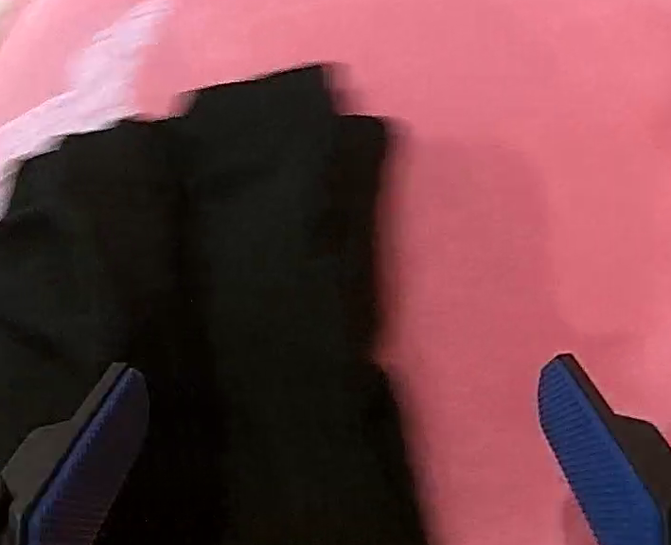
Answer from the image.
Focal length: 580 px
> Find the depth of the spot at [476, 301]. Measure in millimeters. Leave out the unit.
218
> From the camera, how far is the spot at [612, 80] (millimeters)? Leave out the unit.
234
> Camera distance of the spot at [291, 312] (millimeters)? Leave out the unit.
218
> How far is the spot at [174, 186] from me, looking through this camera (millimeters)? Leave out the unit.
252
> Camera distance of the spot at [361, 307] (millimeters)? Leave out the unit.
224
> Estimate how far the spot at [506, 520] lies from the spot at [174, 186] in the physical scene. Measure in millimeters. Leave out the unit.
191
